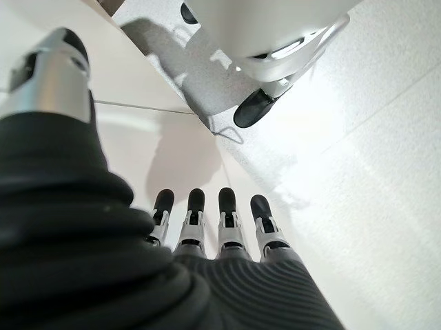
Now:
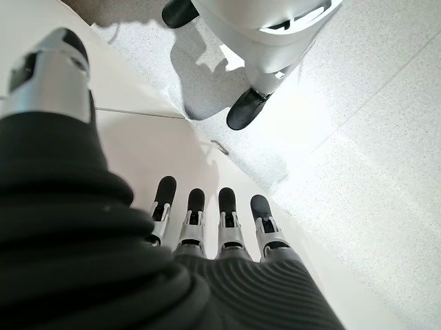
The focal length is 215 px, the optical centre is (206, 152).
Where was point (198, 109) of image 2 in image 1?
[208, 105]
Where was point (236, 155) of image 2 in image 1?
[240, 153]
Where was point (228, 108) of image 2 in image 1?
[236, 106]
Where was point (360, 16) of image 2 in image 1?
[380, 25]
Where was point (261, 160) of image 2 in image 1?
[264, 160]
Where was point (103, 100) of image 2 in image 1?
[113, 93]
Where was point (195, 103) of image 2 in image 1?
[205, 99]
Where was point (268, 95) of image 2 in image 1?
[276, 98]
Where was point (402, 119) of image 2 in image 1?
[412, 133]
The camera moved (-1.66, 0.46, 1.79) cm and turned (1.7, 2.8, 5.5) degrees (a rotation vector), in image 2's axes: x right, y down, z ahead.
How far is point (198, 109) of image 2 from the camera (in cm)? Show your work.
Match in image 1: (208, 105)
Lens distortion: small
With the camera's turn undone = (208, 105) rotated by (-1.7, -2.8, -5.5) degrees = (193, 112)
Disparity in x = 193 − 198 = -5 px, too small to triangulate
Depth ≈ 58.9 cm
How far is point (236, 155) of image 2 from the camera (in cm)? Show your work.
Match in image 1: (240, 153)
Lens distortion: small
With the camera's turn undone = (240, 153) rotated by (-1.7, -2.8, -5.5) degrees = (230, 157)
Disparity in x = 230 − 236 = -6 px, too small to triangulate
Depth ≈ 58.8 cm
